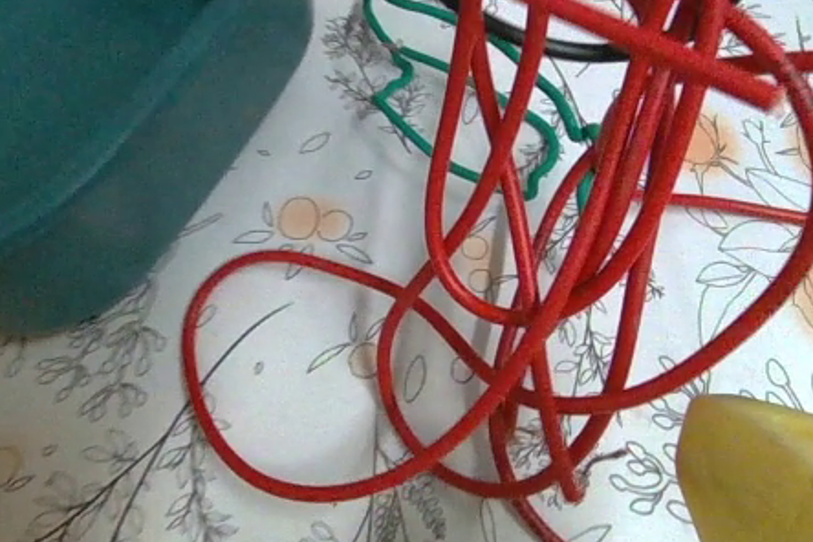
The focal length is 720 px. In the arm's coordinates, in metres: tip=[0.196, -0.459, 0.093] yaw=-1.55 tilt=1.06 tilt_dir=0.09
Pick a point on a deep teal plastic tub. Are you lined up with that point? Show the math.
Deep teal plastic tub: pixel (248, 52)
Where the gripper would land if lowered vertically: (359, 525)
Offset right in the picture ≈ -0.019 m
Offset up in the picture ≈ 0.095 m
Picture right, in the arm's axes = (cos(yaw), sin(yaw)) = (cos(-1.55), sin(-1.55)) = (0.021, -1.000)
Picture up, in the arm's axes = (-sin(yaw), cos(yaw)) = (1.000, 0.021)
Move = offset right · picture right + offset up · picture up = -0.019 · (0.021, -1.000) + 0.095 · (1.000, 0.021) = (0.095, 0.021) m
Target = tip + move = (0.196, -0.459) + (0.095, 0.021) = (0.291, -0.438) m
Distance to move = √(0.095² + 0.021²) = 0.097 m
Lined up (within 0.02 m)? 0.097 ≥ 0.02, so no
